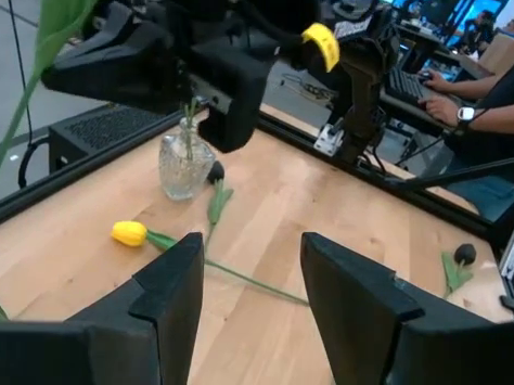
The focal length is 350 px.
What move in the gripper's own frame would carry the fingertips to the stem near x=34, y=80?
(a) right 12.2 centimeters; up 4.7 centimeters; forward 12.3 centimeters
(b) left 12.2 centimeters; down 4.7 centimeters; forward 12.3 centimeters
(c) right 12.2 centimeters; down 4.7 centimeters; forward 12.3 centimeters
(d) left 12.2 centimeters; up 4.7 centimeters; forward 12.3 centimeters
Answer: d
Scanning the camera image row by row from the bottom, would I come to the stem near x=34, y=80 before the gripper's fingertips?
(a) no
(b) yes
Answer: a
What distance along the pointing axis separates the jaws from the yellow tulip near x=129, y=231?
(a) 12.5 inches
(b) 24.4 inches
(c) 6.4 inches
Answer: a
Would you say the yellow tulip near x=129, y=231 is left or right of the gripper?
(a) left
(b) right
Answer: a
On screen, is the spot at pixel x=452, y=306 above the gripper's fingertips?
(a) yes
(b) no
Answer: b
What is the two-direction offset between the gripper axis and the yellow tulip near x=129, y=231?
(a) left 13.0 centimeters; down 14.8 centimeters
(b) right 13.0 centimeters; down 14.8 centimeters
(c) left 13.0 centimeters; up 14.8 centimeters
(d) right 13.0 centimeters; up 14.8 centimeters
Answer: a
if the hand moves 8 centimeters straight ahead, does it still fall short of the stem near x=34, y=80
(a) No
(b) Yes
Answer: b
